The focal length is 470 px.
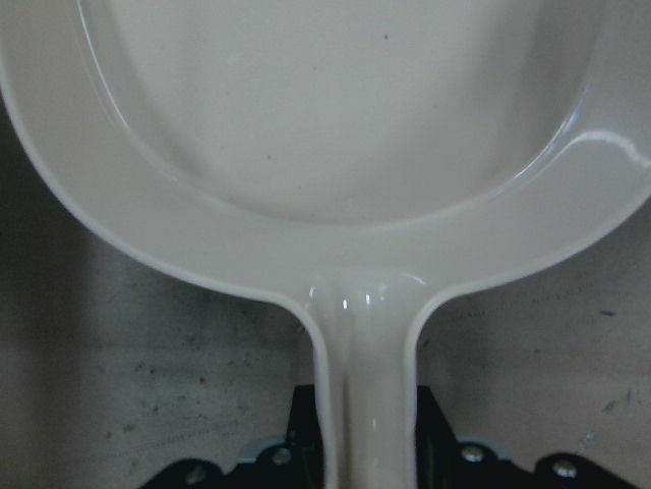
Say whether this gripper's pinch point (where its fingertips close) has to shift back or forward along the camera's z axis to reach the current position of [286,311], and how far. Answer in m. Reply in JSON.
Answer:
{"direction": "forward", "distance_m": 0.048}

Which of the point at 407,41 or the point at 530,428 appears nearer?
the point at 407,41

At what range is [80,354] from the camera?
21.2 centimetres

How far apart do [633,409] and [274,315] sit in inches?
6.62

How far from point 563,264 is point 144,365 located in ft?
0.621

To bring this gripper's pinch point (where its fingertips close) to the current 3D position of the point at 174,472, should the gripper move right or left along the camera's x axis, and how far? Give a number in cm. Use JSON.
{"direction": "left", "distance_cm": 4.6}

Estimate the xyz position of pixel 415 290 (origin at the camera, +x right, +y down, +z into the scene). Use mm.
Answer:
(27, 14, 145)

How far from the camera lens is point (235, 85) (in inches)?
7.39

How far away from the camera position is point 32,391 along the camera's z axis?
215mm

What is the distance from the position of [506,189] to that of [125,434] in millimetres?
199

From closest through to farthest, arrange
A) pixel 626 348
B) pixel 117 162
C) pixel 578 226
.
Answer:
pixel 578 226
pixel 117 162
pixel 626 348

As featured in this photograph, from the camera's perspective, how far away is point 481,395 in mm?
213

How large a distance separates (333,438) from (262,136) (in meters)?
0.117

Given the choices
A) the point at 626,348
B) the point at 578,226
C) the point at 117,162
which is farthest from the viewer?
the point at 626,348

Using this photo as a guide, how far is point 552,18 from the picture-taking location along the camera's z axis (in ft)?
0.596

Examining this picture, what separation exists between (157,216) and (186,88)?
0.056 metres

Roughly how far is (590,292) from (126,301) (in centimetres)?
20.3

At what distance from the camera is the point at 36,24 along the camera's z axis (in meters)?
0.162

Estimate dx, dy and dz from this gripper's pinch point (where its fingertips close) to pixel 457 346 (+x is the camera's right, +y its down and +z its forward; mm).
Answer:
(46, -12, 50)

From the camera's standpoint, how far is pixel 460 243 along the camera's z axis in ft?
0.549

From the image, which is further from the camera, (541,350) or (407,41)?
(541,350)

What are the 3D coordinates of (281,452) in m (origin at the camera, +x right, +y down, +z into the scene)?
(-0.011, 0.050, 0.113)

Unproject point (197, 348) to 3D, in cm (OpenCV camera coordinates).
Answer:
(-5.8, 4.7, 21.1)

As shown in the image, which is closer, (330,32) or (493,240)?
(493,240)

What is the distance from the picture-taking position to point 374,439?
0.137m

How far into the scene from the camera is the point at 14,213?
20.3cm

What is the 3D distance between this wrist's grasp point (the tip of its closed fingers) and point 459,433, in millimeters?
79
